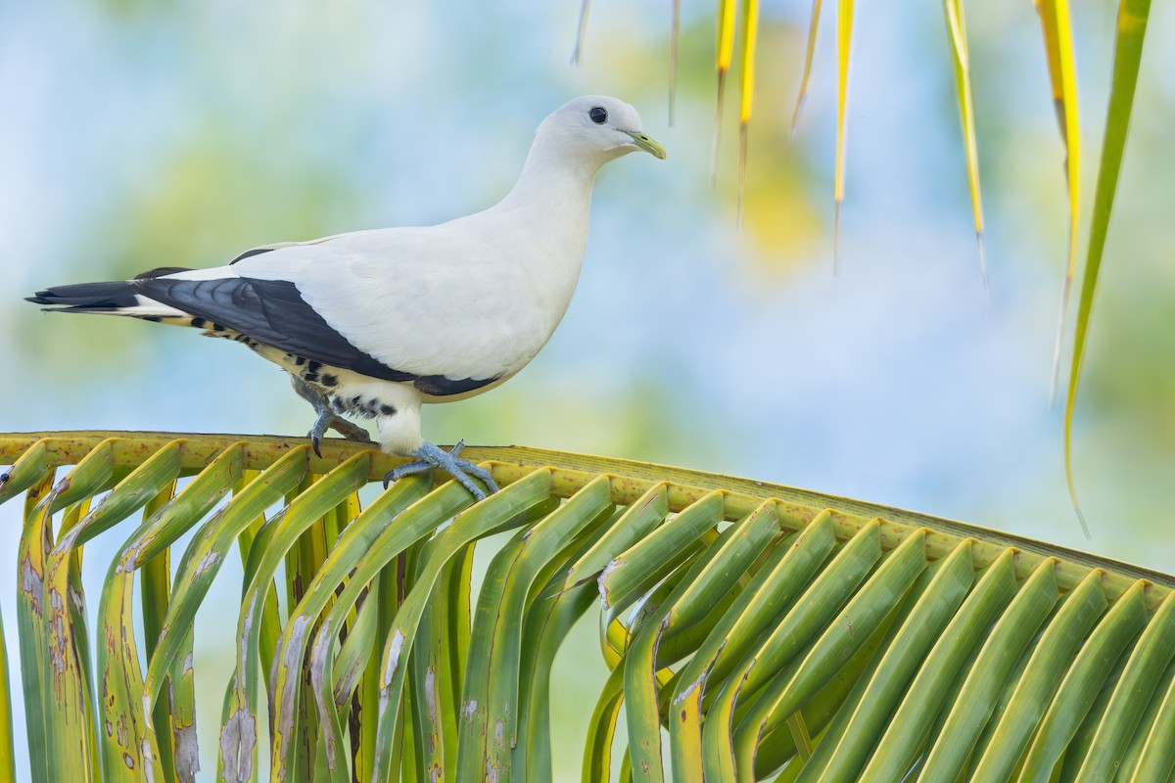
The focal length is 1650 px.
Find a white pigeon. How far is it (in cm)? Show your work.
Position in the image: (404, 293)
Endpoints: (37, 301), (663, 157)
Apparent size = √((663 − 37)² + (301 − 157)²) = 642 px
True size ≈ 36.5 cm
Depth = focal length × true size / apparent size = 1650 × 36.5 / 642 = 93.8 cm
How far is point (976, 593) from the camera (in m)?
0.74
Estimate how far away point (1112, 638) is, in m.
0.73
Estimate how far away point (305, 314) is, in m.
0.91
